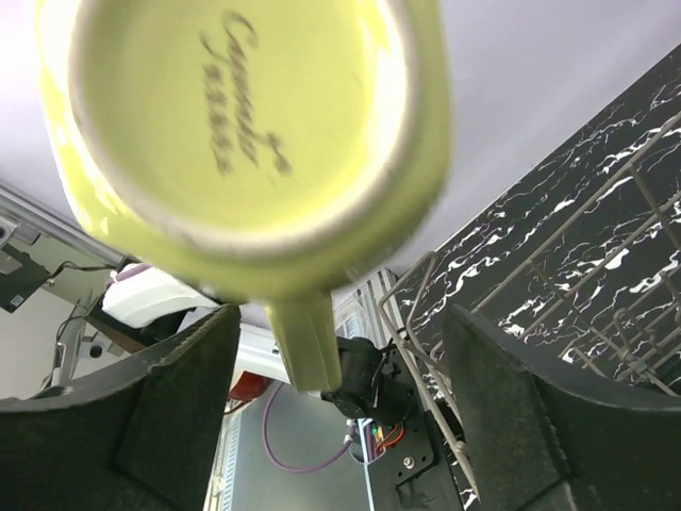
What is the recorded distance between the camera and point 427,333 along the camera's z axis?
0.642 m

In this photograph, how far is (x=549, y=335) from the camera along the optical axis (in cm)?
48.8

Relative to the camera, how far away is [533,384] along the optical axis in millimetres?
80

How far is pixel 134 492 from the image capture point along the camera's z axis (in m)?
0.076

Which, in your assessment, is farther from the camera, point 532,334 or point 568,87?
point 568,87

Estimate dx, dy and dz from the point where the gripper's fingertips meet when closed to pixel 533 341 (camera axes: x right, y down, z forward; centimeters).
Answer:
(22.9, 7.8, 35.0)

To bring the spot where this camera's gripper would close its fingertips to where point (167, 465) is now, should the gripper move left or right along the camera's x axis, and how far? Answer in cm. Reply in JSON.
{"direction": "left", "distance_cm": 3.7}

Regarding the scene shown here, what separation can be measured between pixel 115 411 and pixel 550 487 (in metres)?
0.076

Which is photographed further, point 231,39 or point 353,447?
point 353,447

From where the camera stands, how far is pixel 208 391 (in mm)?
115

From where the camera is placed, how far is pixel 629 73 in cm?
63.2

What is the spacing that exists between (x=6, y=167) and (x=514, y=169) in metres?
0.828

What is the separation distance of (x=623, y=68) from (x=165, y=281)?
731 millimetres

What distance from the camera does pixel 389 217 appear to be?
61mm

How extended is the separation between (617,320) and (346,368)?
0.304 meters

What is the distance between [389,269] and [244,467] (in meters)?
0.480

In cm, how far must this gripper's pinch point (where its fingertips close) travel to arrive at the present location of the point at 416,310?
55.8

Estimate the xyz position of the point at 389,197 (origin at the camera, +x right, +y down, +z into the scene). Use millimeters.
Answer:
(7, -9, 61)

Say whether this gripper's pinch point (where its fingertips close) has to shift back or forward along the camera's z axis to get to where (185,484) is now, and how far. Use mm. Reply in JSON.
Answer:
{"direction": "back", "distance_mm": 50}

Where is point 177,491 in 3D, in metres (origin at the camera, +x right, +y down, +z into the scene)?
(-0.038, 0.053, 0.094)

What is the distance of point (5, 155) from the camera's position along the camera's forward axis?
0.647m

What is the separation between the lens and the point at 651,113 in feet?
1.827

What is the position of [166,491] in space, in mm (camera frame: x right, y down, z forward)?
(-38, 50, 89)

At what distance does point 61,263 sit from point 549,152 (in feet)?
2.907

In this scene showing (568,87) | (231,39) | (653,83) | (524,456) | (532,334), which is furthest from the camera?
(568,87)

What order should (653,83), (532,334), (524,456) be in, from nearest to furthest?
(524,456) → (532,334) → (653,83)
